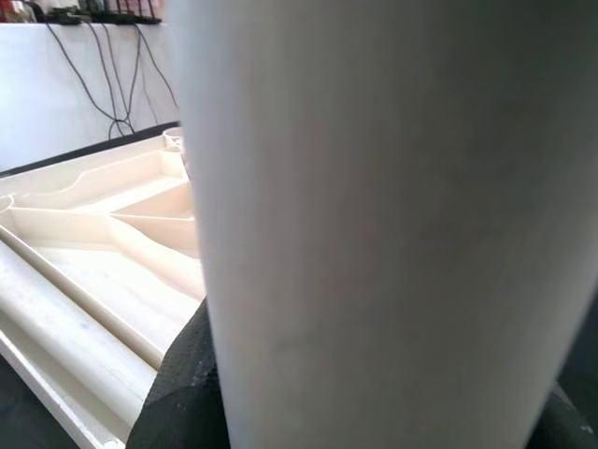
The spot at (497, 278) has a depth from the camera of 5.1 centimeters.
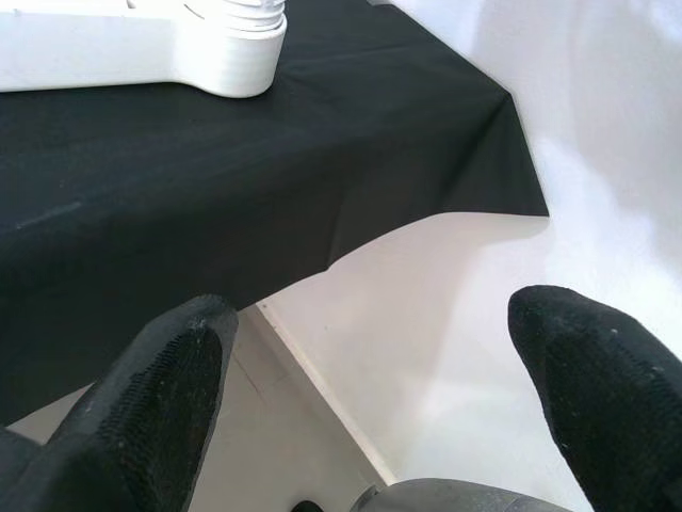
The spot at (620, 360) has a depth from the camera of 6.8 centimeters.
